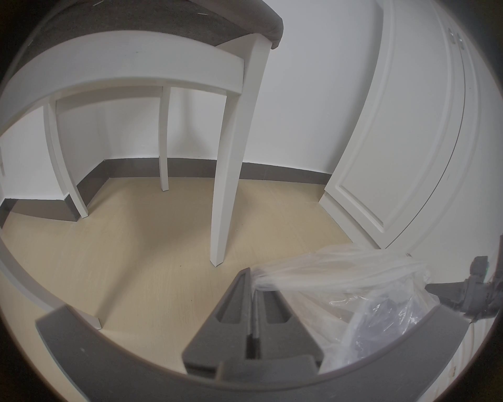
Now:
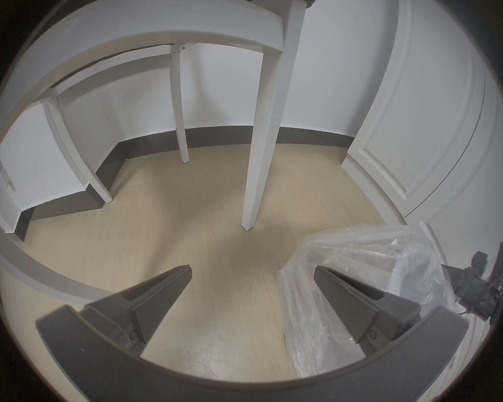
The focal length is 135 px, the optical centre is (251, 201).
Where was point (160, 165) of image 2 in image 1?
[139, 189]
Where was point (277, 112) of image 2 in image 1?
[239, 149]
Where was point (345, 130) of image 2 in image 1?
[324, 168]
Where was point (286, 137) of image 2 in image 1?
[266, 173]
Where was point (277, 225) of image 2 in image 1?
[247, 262]
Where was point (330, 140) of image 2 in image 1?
[309, 178]
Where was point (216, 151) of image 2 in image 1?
[196, 182]
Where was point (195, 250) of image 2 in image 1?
[159, 281]
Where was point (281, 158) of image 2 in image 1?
[260, 194]
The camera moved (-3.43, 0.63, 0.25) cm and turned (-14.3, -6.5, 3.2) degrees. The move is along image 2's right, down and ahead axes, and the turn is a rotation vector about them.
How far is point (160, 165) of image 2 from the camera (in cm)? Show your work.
In image 1: (139, 189)
Lens distortion: too large to triangulate
Depth by eye: about 47.2 cm
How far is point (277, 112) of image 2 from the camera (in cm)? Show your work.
In image 1: (239, 149)
Lens distortion: too large to triangulate
Depth by eye: about 14.1 cm
